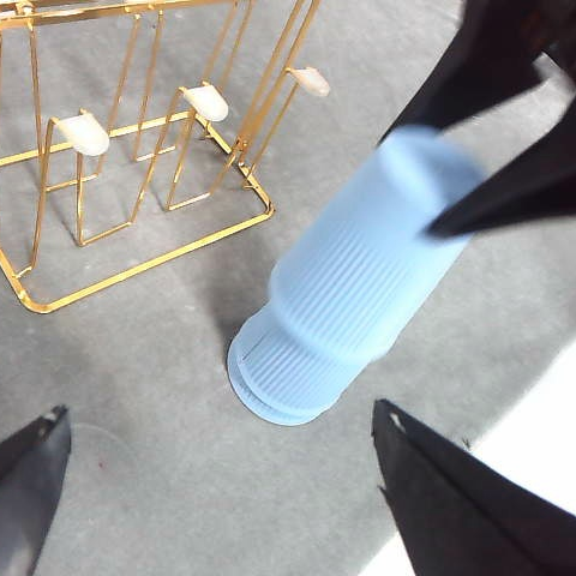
(1) Should the jaws be shifted right to match up with the top cup @ [394, 240]?
Solution: yes
(2) distance from camera to the top cup @ [394, 240]?
Solution: 25.4 centimetres
